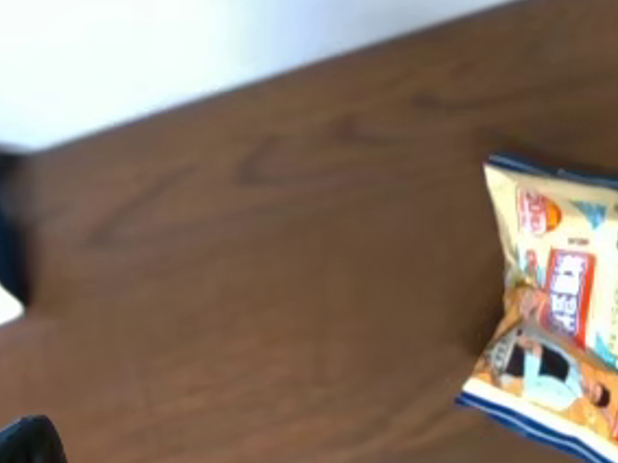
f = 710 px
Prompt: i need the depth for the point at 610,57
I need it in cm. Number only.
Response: 60.4

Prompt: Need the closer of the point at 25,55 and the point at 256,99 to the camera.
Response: point at 25,55

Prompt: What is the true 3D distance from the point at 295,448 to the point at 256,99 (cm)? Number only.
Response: 30.7

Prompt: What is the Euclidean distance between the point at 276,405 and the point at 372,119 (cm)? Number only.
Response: 25.5

